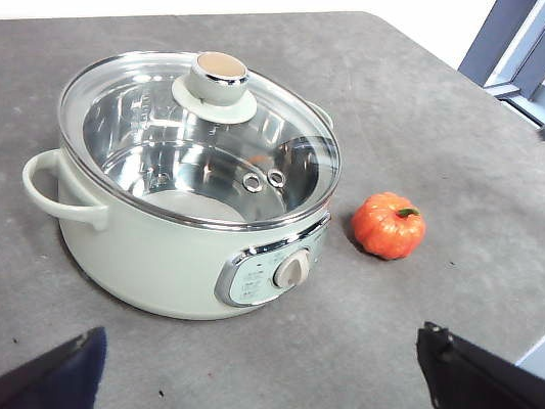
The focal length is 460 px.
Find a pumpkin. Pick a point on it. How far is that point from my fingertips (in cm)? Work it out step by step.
Where the fingertips would meet: at (263, 339), depth ≈ 13.3 cm
Pumpkin: at (389, 224), depth ≈ 52.0 cm
Forward = object depth − fingertip depth = 52.0 − 13.3 = 38.7 cm
Right of the fingertips ≈ 14.0 cm
Down from the fingertips ≈ -5.1 cm
Distance = √(forward² + right² + down²) = √(38.7² + 14.0² + (-5.1)²) = 41.5 cm
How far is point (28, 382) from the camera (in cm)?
9.6
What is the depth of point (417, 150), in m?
0.742
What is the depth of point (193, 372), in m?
0.393
